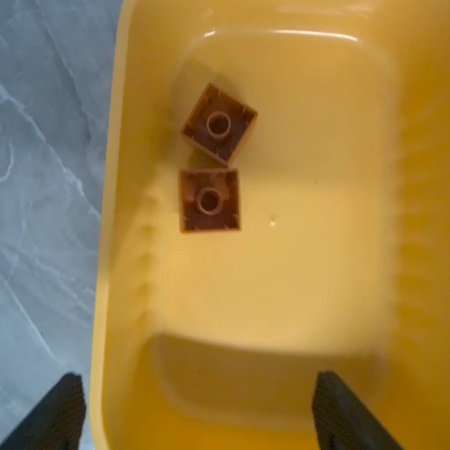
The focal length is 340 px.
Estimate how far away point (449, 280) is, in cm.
15.8
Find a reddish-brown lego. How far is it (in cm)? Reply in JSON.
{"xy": [217, 127], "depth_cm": 19.2}
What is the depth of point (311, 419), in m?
0.195
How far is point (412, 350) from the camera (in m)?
0.177
